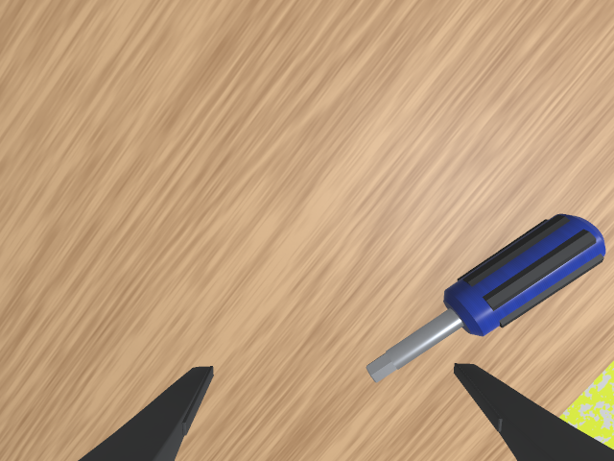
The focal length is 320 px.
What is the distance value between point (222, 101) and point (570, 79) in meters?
0.132

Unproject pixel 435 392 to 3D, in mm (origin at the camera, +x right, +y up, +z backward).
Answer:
(57, -71, -143)

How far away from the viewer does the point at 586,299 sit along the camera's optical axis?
13.8cm

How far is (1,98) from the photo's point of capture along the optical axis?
11.6 cm

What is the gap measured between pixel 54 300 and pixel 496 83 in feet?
0.629

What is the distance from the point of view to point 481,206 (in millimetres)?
130

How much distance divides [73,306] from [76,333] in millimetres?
12

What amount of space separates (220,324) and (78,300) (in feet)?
0.187

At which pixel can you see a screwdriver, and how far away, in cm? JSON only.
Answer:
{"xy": [505, 286], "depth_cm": 11.3}

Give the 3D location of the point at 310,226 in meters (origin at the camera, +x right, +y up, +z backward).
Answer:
(0.001, 0.002, -0.128)

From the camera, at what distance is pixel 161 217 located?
125 millimetres

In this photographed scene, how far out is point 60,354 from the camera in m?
0.133

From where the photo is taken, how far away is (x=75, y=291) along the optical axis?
129 millimetres

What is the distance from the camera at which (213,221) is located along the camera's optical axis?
126 millimetres

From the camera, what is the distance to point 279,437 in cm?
14.3
